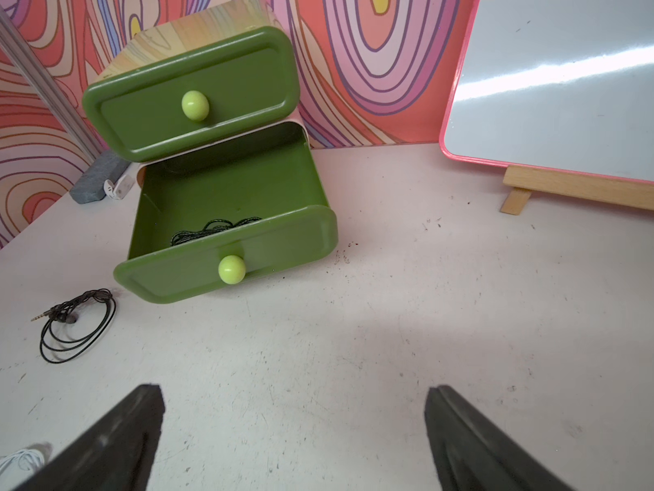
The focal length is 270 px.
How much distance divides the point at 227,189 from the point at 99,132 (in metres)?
0.140

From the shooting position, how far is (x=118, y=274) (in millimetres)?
222

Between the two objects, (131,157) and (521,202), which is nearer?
(131,157)

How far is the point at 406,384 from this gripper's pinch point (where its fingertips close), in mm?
189

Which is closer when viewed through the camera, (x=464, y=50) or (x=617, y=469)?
(x=617, y=469)

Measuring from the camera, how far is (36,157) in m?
0.573

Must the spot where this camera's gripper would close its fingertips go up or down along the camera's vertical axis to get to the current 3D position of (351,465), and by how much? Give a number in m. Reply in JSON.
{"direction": "down", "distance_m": 0.112}

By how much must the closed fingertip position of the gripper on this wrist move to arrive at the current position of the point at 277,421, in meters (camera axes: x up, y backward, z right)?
(-0.098, -0.151, -0.037)

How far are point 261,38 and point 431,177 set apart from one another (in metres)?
0.294

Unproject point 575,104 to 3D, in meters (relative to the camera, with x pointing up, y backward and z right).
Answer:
(0.131, -0.302, 0.245)

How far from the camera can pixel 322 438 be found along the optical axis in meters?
0.235

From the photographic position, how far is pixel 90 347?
1.049ft

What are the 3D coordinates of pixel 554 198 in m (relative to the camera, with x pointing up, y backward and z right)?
(0.054, -0.368, 0.275)

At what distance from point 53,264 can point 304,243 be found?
49.6 cm

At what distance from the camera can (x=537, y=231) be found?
13.42 inches

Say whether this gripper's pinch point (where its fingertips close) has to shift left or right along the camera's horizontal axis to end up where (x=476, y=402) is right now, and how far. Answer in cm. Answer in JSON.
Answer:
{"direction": "right", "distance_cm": 13.0}

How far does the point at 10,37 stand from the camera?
0.501m

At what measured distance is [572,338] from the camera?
263mm

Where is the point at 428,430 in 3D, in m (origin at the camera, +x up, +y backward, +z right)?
(-0.061, -0.101, 0.035)

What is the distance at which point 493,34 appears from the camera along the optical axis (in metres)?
0.320

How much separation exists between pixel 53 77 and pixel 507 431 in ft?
3.219

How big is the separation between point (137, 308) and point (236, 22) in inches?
13.55

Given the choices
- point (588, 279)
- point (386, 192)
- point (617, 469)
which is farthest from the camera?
point (386, 192)

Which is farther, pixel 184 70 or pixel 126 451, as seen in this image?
pixel 184 70

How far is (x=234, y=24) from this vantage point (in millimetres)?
266

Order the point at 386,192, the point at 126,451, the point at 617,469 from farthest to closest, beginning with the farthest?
the point at 386,192
the point at 617,469
the point at 126,451

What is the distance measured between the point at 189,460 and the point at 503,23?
511 mm
